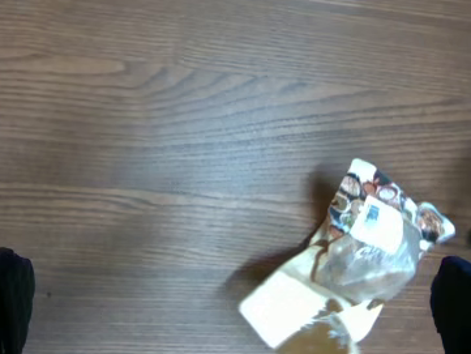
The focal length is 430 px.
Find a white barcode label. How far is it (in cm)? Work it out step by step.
Position in the image: (377, 224)
Endpoints: (360, 215), (402, 236)
Size in the image = √((402 - 360)² + (236 - 215)²) = 47 px
Actual size ≈ 4.3 cm
Distance from the camera = focal length × actual size / size in the image = 430 × 4.3 / 47 = 39.3 cm
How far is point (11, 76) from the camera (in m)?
0.397
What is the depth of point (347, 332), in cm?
36.8
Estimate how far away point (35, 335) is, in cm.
37.2
